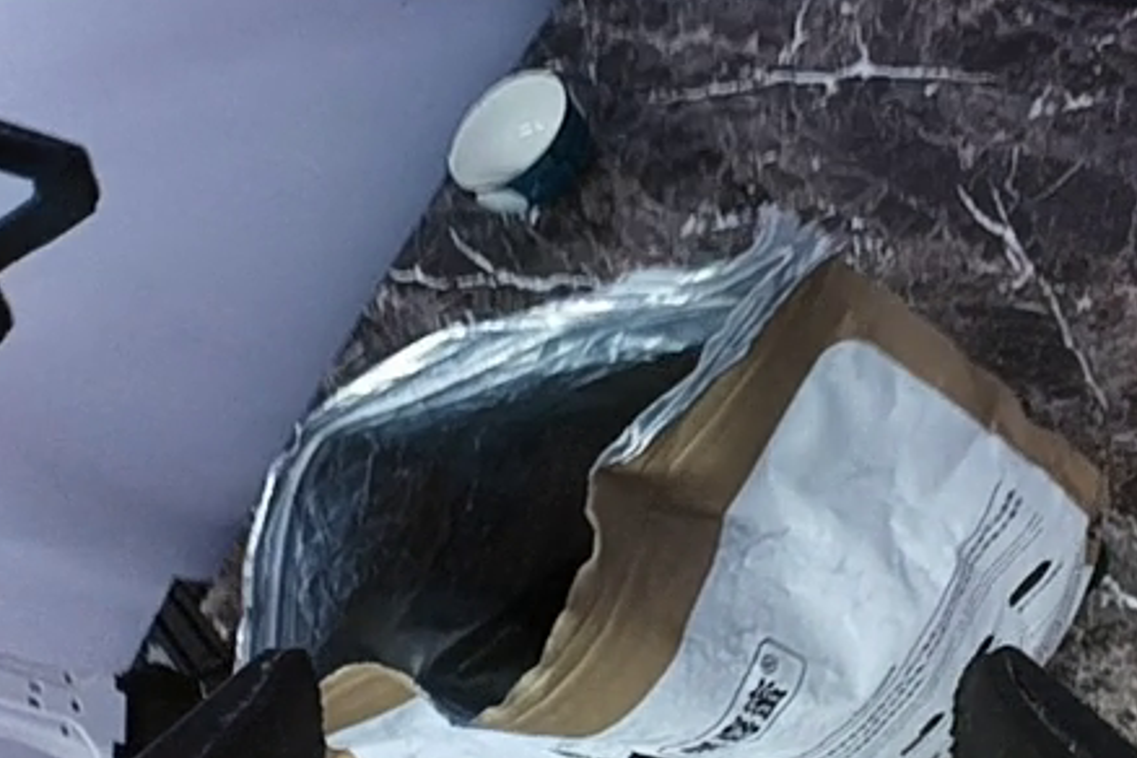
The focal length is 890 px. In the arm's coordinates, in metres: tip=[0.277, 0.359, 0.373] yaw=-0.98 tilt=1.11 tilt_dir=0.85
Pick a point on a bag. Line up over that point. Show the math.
Bag: pixel (834, 517)
Where the gripper would land: (919, 739)
Gap right in the picture: about -0.002 m
Gap up in the picture: about 0.052 m
Picture right, in the arm's axes = (cos(yaw), sin(yaw)) = (cos(-0.98), sin(-0.98)) = (0.557, -0.830)
Picture up, in the arm's axes = (-sin(yaw), cos(yaw)) = (0.830, 0.557)
Move = gap right * picture right + gap up * picture up = -0.002 * (0.557, -0.830) + 0.052 * (0.830, 0.557) = (0.042, 0.031) m
New position = tip + move = (0.277, 0.359) + (0.042, 0.031) = (0.319, 0.390) m
Length of the move = sqrt(0.042^2 + 0.031^2) = 0.052 m
Lined up to begin with (within 0.02 m)? 0.052 >= 0.02, so no
